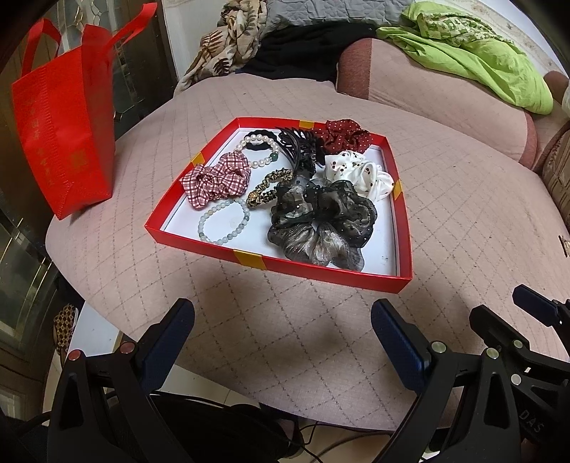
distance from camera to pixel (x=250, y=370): 15.5 centimetres.
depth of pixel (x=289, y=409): 13.8 centimetres.
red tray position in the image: (x=331, y=272)
